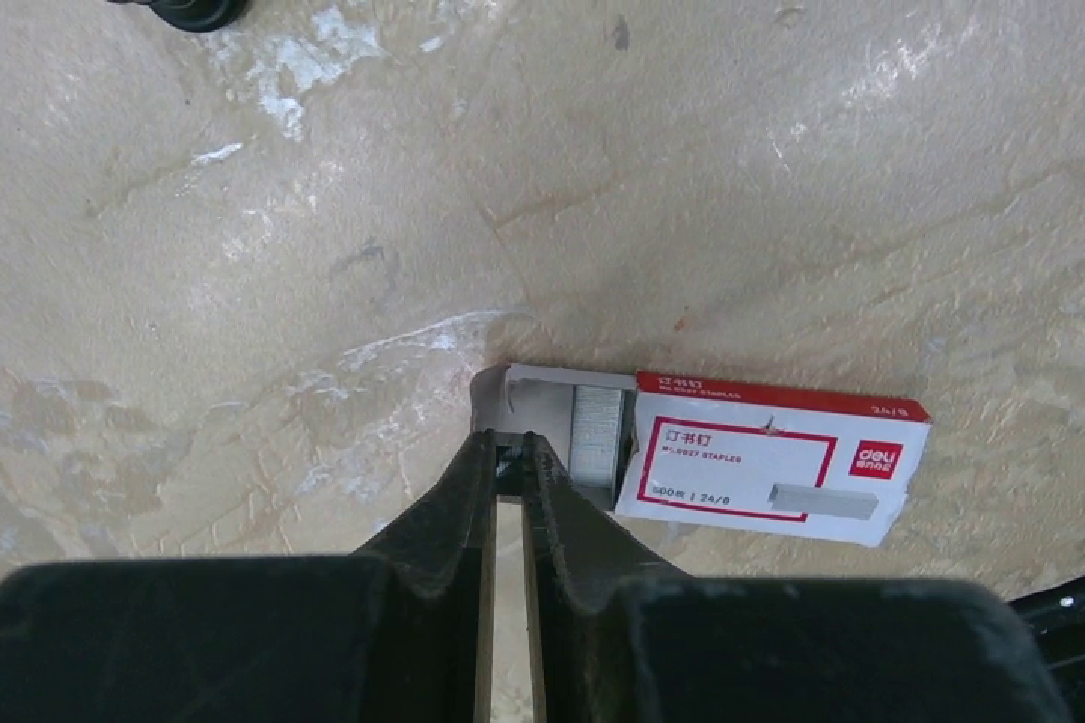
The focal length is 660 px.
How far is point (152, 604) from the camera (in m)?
0.03
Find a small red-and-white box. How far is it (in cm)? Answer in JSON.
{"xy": [782, 460], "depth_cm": 15.6}
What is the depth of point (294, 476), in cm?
18.8
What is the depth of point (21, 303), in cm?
16.7
